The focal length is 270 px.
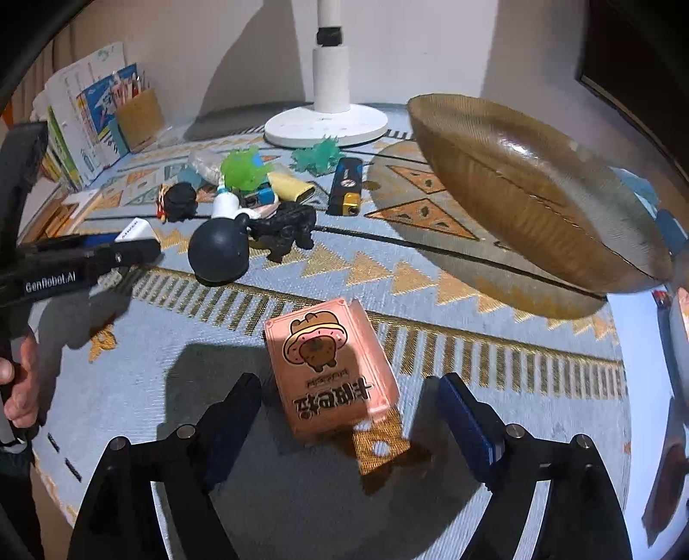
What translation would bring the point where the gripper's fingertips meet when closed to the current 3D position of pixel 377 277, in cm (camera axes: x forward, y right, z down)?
(2.7, 1.7, -5.3)

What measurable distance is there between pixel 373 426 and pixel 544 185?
1.034 ft

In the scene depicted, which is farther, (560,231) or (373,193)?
(373,193)

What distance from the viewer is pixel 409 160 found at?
0.240 m

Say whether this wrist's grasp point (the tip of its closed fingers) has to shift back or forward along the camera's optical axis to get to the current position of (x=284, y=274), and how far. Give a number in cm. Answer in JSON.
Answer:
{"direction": "forward", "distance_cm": 2.9}

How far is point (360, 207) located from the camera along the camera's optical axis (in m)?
0.193

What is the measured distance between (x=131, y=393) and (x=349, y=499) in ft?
0.442

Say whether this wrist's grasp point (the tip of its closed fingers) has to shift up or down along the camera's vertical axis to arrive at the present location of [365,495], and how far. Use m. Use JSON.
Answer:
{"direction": "down", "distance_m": 0.046}

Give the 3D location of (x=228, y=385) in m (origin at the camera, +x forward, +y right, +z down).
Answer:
(0.121, -0.060, 0.040)

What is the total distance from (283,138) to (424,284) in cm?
22.5

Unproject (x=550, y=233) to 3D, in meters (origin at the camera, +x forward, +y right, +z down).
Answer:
(0.095, 0.096, -0.034)

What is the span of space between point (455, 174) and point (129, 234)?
0.230 metres

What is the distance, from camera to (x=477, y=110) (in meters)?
0.211

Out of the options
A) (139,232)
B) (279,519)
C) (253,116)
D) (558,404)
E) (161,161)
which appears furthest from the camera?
(253,116)

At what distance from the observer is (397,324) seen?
0.457ft

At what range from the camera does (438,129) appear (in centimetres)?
20.8

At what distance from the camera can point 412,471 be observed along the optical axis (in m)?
0.099

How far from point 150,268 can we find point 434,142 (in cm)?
21.6

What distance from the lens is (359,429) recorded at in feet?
0.362

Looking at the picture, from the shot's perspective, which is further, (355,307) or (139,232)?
(139,232)

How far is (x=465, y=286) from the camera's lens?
0.153m

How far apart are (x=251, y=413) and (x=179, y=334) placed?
7.7cm

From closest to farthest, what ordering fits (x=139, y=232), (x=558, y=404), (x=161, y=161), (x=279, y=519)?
1. (x=279, y=519)
2. (x=558, y=404)
3. (x=139, y=232)
4. (x=161, y=161)

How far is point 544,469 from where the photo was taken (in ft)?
0.173

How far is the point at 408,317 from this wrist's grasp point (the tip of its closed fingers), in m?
0.045

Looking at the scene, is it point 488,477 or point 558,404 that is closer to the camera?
point 488,477

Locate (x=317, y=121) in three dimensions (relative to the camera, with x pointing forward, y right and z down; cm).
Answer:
(26.8, -3.7, -22.4)
